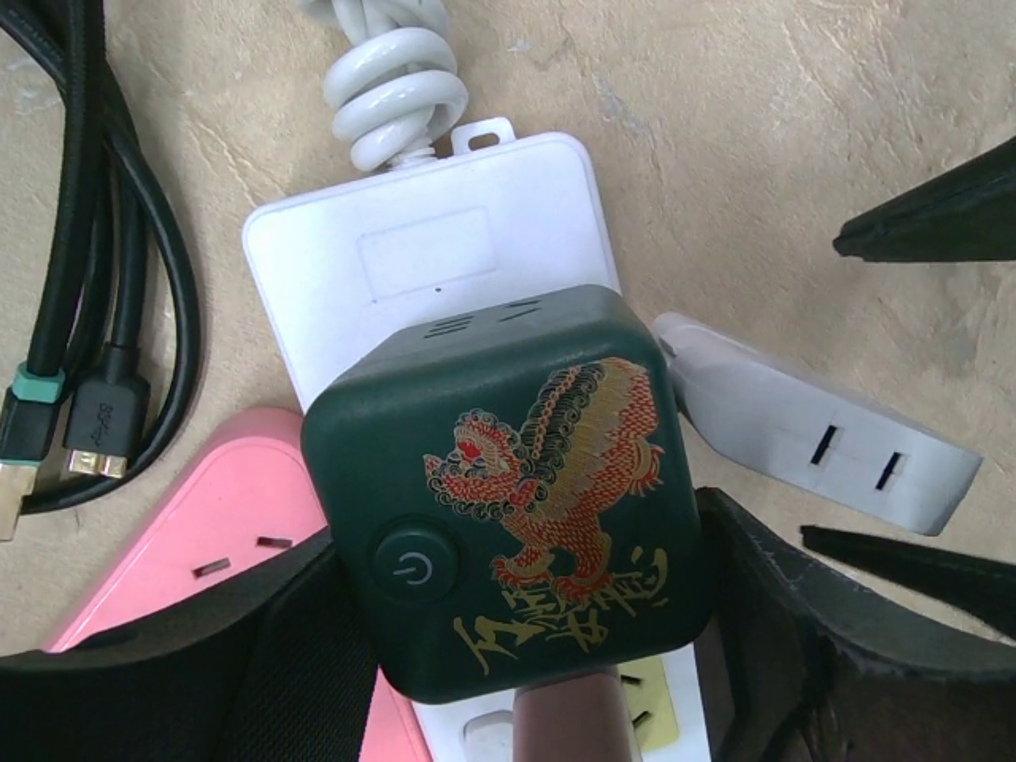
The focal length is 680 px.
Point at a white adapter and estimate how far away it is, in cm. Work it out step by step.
Pixel: (794, 427)
Opposite edges: (777, 479), (822, 381)
Size in the image = √((822 − 777)² + (479 − 381)²) = 108 px
Physical size ≈ 1.8 cm
Distance from the camera = focal length × physical size ÷ size in the image = 680 × 1.8 ÷ 108 = 11.3 cm
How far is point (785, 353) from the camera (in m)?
0.204
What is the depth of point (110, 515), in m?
0.182
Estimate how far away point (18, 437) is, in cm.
15.6
